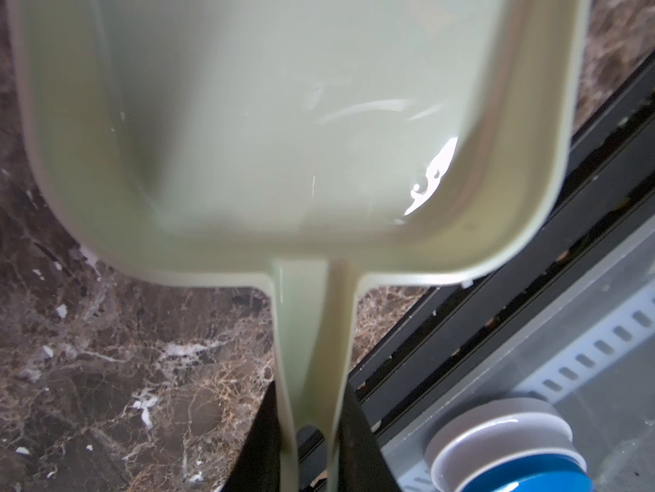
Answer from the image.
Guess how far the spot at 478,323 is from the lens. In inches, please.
Somewhere near 5.9 in.

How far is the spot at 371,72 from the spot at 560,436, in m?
0.202 m

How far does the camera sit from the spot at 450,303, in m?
I'd estimate 0.144 m.

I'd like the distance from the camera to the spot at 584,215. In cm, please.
About 12.8 cm.

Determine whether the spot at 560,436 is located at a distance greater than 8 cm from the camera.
yep

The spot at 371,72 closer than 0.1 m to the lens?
yep

